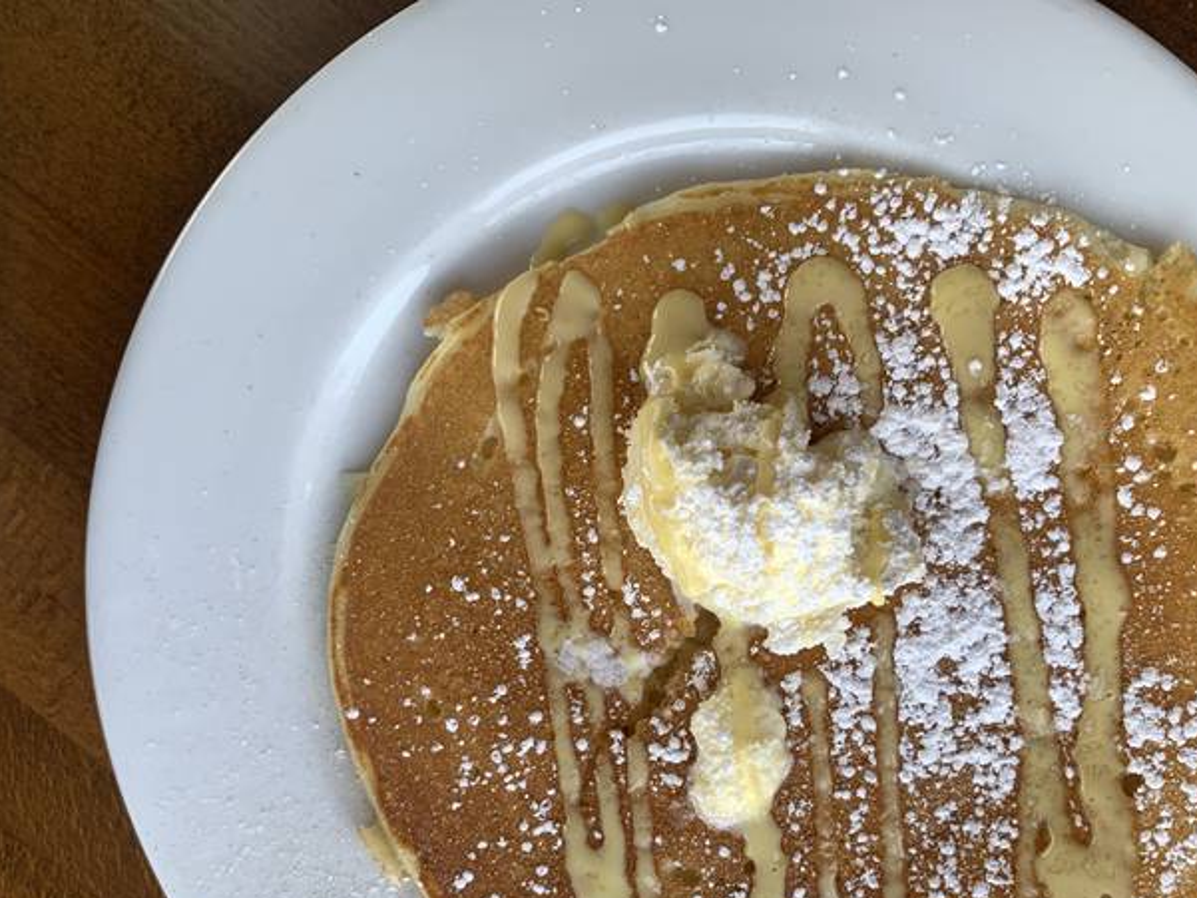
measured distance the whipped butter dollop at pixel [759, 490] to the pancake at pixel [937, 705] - 6.3 cm.
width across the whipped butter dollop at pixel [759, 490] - 6.6 cm.
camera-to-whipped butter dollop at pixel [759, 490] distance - 35.5 cm.
